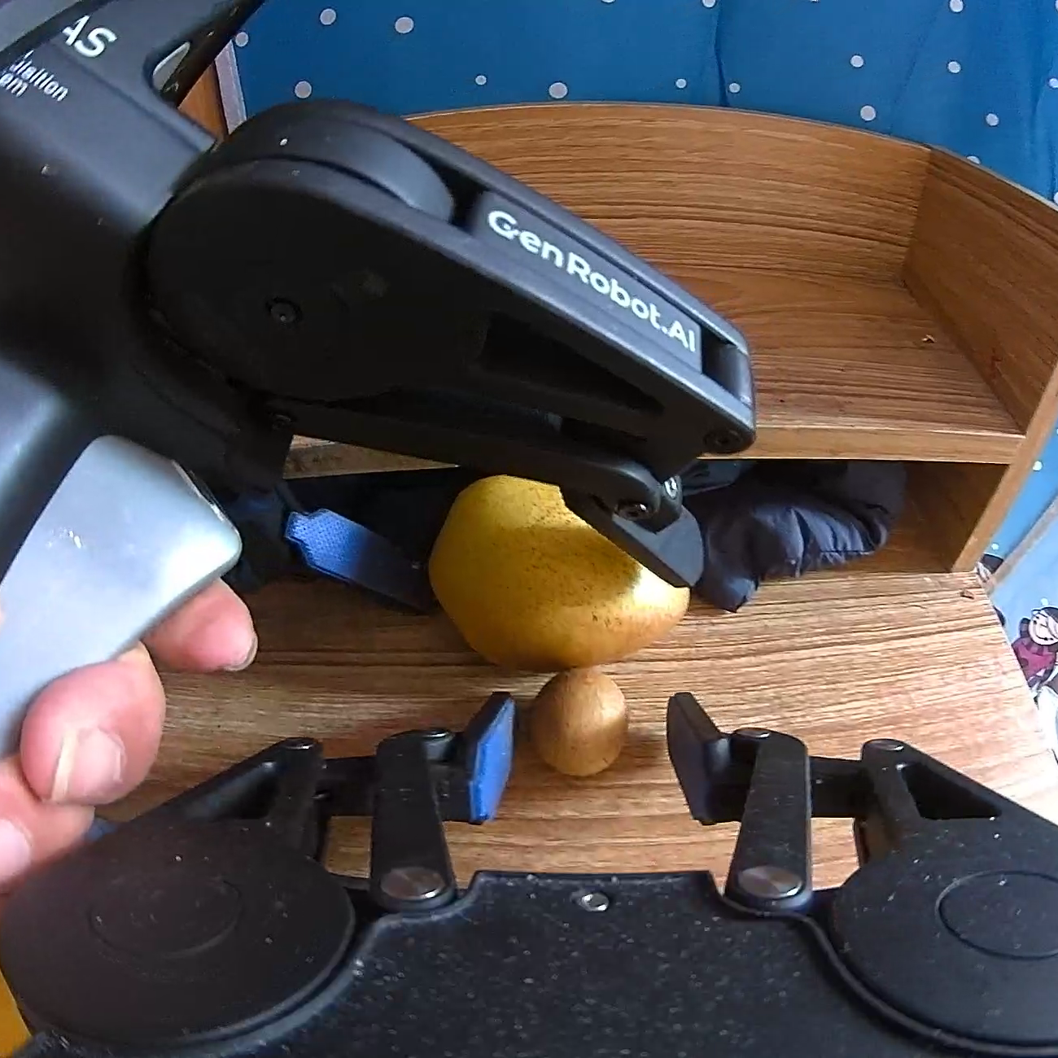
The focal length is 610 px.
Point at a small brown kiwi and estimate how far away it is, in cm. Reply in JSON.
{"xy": [580, 719], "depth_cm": 15.0}
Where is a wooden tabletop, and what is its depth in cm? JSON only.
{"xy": [814, 660], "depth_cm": 18.4}
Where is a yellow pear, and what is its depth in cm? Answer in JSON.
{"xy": [552, 583], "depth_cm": 15.1}
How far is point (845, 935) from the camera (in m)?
0.046
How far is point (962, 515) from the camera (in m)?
0.193
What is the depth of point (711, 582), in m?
0.193
